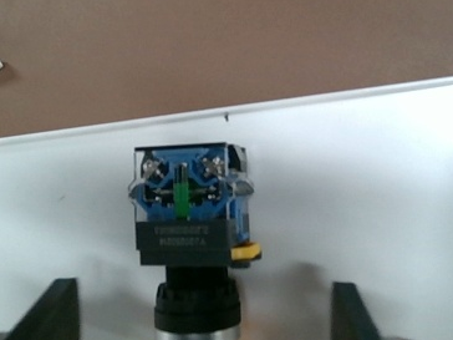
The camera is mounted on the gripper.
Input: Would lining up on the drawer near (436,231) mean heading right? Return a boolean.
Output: True
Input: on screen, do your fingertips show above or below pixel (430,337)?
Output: Above
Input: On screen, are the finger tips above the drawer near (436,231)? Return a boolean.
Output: False
